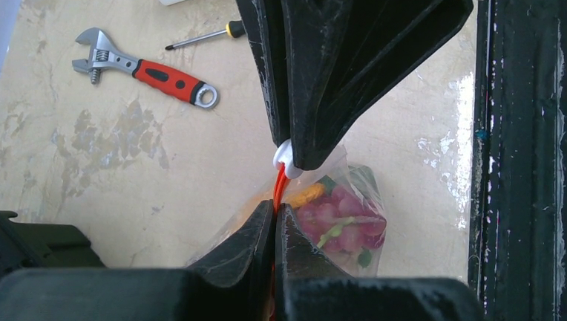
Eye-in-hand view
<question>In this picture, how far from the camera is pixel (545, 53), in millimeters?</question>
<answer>333 mm</answer>
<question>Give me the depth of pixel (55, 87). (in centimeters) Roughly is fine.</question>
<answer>49 cm</answer>
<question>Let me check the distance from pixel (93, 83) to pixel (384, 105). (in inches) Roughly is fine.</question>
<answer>16 in</answer>
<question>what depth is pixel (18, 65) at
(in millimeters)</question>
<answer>522 mm</answer>
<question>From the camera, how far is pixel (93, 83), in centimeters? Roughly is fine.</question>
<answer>47 cm</answer>
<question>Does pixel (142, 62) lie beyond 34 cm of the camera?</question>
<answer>yes</answer>
